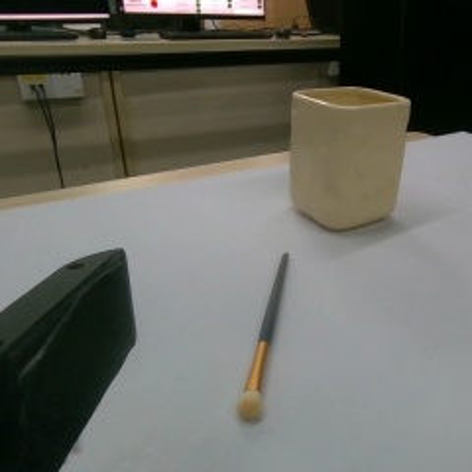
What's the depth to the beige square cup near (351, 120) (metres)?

0.33 m

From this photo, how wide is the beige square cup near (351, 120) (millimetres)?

98 mm

